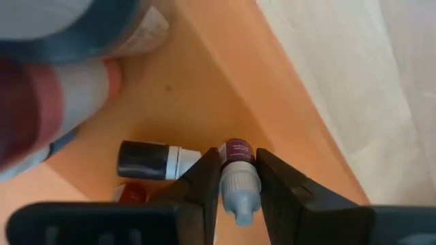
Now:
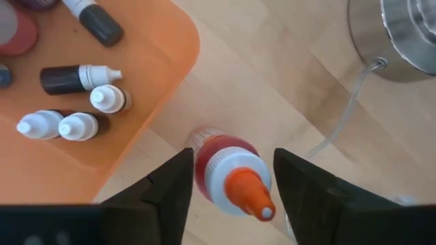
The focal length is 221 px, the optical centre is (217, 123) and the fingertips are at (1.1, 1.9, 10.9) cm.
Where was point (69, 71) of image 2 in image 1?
[156, 151]
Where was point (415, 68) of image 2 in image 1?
out of view
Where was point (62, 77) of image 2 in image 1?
[145, 158]
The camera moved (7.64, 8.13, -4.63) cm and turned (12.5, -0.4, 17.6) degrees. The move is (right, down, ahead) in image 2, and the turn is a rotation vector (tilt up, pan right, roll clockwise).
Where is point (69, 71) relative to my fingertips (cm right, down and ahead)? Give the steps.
In image 1: (156, 151)
Lens distortion: small
Without the rotation = (156, 151) rotated by (-12.5, 0.4, -17.6) degrees = (174, 220)
Shift in y = 220 - 71 = 149 px
Pixels from centre = 220 - 123 = 97 px
Depth = (focal length * move down - pixels from centre * move ahead) / shift = (221 * 8.13 - 97 * (-4.63)) / 149 = (1796.73 - (-449.11)) / 149 = 2245.84 / 149 = 15.1 cm
Right of the camera = (x - centre x) * depth / focal length = (69 - 217) * 15.1 / 221 = -10.1 cm
Down from the camera = (y - centre y) * depth / focal length = (71 - 123) * 15.1 / 221 = -3.6 cm
From the fingertips = (right, down, depth) - fingertips = (-10.1, -3.6, 15.1) - (1.1, 1.9, 10.9) = (-11.2, -5.5, 4.2) cm
If I closed now, would that point be between the fingertips? no
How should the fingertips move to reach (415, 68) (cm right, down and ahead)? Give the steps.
In image 1: out of view, so can't triangulate
Depth: about 18.7 cm
Right of the camera: about 17.0 cm
Down from the camera: about -4.7 cm
From the fingertips = (right, down, depth) - fingertips = (17.0, -4.7, 18.7) - (1.1, 1.9, 10.9) = (15.9, -6.6, 7.8) cm
If I closed now, would that point be between the fingertips? no
